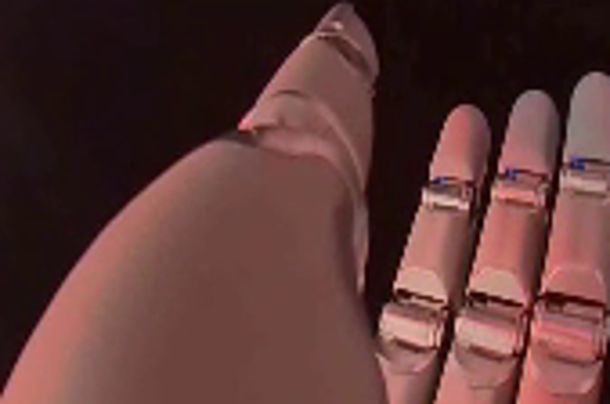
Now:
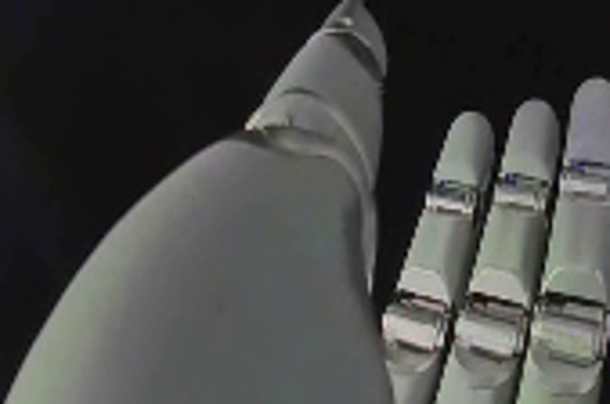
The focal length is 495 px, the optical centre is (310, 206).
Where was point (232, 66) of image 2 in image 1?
[240, 45]
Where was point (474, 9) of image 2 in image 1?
out of view
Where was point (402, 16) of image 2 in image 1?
[398, 0]
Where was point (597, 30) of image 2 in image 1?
[598, 8]
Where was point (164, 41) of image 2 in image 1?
[173, 21]
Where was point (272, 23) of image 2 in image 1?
[279, 2]
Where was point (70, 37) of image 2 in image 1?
[80, 19]
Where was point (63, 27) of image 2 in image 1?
[73, 9]
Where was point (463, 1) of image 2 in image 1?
out of view
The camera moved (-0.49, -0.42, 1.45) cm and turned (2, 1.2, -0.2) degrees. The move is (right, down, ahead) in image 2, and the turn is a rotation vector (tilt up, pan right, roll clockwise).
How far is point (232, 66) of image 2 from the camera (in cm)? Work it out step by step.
In image 1: (240, 45)
Lens distortion: too large to triangulate
Depth ≈ 64.5 cm
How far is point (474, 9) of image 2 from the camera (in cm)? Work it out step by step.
In image 1: out of view, so can't triangulate
Depth ≈ 56.8 cm
